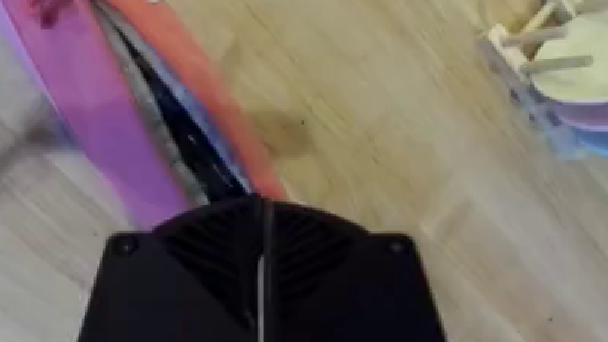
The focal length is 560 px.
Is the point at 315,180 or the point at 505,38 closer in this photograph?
the point at 315,180

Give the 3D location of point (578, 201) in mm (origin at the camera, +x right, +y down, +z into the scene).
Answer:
(222, 24, 473)

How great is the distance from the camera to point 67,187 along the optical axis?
32.4 cm

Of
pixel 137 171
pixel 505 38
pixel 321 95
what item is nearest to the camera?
pixel 137 171

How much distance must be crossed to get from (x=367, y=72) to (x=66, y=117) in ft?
0.666

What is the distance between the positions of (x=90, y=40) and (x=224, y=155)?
8.1 cm

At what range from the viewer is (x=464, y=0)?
1.374ft

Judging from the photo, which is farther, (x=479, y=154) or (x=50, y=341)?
(x=479, y=154)

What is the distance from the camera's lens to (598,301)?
0.489m

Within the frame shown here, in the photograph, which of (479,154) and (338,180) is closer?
(338,180)

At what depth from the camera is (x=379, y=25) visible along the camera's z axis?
1.293 ft

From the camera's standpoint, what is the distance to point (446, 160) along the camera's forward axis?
423 millimetres

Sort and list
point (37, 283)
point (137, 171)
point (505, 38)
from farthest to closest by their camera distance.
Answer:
point (505, 38) → point (37, 283) → point (137, 171)

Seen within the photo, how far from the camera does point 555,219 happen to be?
1.528 ft

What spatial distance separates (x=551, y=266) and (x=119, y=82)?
1.231ft

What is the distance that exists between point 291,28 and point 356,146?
0.307ft

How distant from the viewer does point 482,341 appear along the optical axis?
44.7 centimetres

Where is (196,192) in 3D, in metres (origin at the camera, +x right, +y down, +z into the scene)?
(-0.053, 0.010, 0.270)

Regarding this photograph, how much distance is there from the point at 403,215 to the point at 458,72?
0.373ft

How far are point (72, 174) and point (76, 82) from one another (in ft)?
0.242

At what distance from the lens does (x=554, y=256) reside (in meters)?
0.468

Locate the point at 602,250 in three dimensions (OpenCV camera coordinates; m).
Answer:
(0.247, 0.066, 0.486)

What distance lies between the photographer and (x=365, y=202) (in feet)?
1.314
